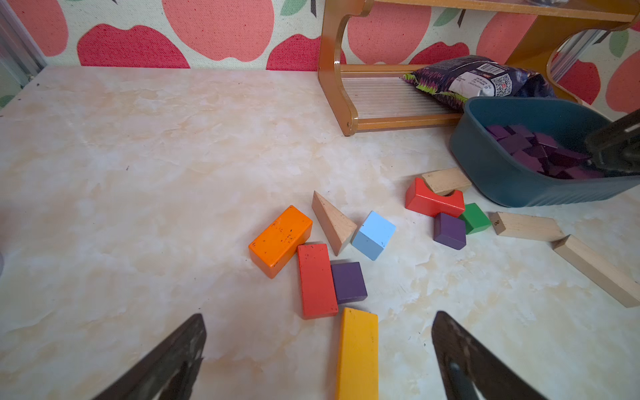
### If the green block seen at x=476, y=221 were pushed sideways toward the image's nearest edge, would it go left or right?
right

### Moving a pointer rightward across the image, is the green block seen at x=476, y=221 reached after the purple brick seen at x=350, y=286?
yes

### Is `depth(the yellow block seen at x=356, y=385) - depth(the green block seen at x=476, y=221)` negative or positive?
negative

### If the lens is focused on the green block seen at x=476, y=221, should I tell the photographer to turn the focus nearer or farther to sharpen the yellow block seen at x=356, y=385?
nearer

